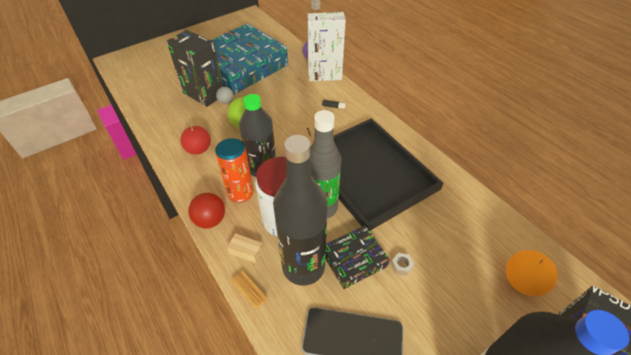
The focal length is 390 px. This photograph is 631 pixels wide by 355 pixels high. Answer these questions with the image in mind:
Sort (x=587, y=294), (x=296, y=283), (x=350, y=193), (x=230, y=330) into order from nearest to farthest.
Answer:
(x=587, y=294)
(x=296, y=283)
(x=350, y=193)
(x=230, y=330)

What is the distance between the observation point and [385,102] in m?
2.234

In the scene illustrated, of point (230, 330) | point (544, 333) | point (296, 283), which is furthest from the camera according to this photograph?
point (230, 330)

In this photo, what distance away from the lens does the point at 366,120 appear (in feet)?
2.933

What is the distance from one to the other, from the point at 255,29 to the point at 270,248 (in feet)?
2.171

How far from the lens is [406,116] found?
2.153 metres

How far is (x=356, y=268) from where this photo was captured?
65.3 cm

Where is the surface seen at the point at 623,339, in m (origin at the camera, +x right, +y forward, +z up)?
(0.235, 0.308, -0.123)

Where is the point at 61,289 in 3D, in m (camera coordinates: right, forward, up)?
(-0.994, 1.515, -0.436)

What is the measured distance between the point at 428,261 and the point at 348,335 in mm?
196

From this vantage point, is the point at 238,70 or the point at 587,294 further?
the point at 238,70

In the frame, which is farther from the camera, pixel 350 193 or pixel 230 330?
pixel 230 330

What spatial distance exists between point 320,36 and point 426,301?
0.629 metres

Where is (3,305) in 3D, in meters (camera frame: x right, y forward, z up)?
(-1.192, 1.472, -0.488)

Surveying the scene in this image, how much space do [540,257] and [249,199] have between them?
1.684ft

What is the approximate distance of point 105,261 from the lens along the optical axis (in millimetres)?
1592

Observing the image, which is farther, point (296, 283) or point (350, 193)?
point (350, 193)

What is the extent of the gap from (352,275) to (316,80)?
56.4 centimetres

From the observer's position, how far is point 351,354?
0.587 metres

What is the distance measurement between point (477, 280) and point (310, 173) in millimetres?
377

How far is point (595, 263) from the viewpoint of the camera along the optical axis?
1.593m

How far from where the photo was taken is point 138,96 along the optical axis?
0.989m

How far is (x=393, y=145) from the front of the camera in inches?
33.79
